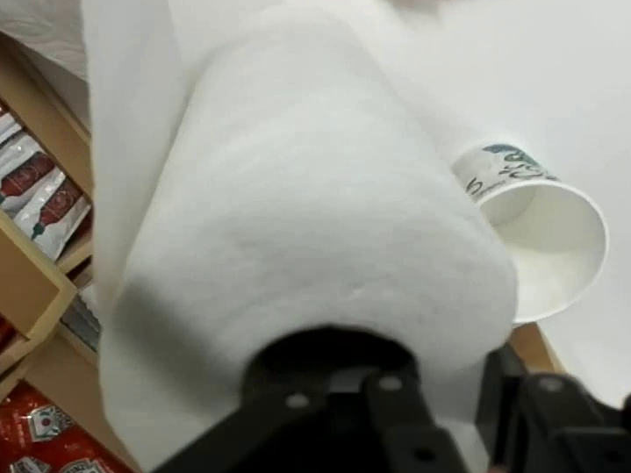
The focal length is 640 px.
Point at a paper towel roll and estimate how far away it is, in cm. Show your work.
Pixel: (314, 228)
Opposite edges: (139, 235), (505, 251)
Apparent size = √((505 − 139)² + (251 − 235)²) = 366 px
Real size ≈ 8.1 cm
Depth = focal length × real size ÷ apparent size = 640 × 8.1 ÷ 366 = 14.2 cm
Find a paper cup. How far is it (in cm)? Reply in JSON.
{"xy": [544, 217], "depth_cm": 41.9}
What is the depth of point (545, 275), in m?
0.40
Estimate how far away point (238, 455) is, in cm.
10.3
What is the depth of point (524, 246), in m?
0.43
